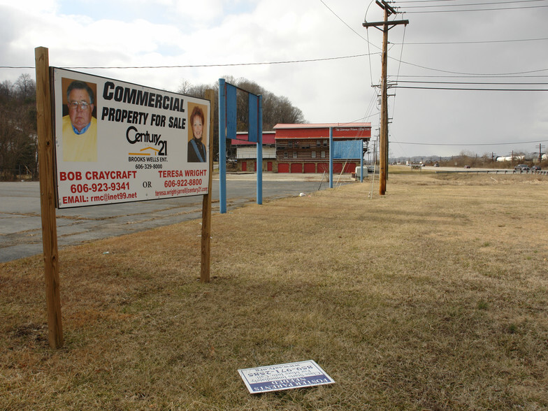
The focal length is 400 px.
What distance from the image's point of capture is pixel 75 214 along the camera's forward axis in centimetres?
1267

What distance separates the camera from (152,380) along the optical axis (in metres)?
2.87

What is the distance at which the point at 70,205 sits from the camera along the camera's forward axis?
350 centimetres

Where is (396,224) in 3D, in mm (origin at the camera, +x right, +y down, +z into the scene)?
(3337, 505, 11096)

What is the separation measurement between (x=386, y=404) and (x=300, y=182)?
38.7m

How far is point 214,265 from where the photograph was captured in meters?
6.27

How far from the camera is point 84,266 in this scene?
5969mm

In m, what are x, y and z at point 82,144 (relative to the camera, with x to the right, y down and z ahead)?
(-1.72, -0.55, 3.60)

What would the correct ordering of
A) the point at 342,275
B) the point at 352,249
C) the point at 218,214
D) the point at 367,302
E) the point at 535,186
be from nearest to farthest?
the point at 367,302, the point at 342,275, the point at 352,249, the point at 218,214, the point at 535,186

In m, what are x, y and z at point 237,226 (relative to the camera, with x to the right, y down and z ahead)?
(-0.94, 0.53, 10.33)

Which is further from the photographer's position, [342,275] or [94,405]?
[342,275]

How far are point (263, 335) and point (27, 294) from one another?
2.92 metres

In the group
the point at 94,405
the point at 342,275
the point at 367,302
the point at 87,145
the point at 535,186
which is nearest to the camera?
the point at 94,405

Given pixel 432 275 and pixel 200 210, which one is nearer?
pixel 432 275

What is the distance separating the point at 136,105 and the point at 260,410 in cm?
310

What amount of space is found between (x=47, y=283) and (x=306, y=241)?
564 cm

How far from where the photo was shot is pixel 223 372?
9.88 ft

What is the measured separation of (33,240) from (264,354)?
7.00 meters

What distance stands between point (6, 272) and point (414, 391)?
547 cm

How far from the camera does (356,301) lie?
463 cm

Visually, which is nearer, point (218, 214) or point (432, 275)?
point (432, 275)

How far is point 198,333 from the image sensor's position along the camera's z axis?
370 cm

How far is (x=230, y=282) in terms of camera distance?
5379 mm
